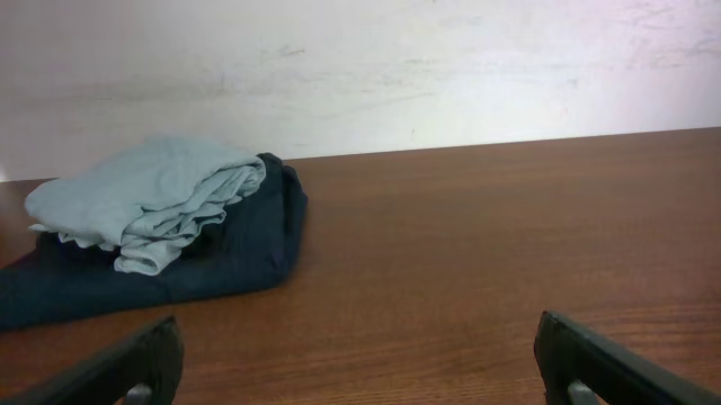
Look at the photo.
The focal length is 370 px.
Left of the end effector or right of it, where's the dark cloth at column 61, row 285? Left
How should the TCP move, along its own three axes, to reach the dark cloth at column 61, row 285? Left: 25.9cm / down: 12.9cm / forward: 17.8cm
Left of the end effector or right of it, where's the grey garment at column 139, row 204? Left
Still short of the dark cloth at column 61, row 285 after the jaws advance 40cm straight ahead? No
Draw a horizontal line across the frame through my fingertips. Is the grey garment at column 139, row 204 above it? Yes
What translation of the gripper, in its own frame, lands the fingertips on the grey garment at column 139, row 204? Left: 19.7cm / down: 7.0cm / forward: 21.8cm
